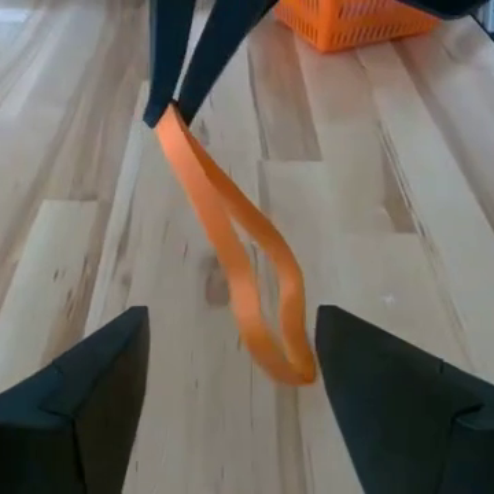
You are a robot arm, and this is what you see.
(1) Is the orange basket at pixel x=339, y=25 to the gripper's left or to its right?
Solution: Right
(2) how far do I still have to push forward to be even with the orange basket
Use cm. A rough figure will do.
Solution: ~31cm
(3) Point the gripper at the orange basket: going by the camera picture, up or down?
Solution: Up
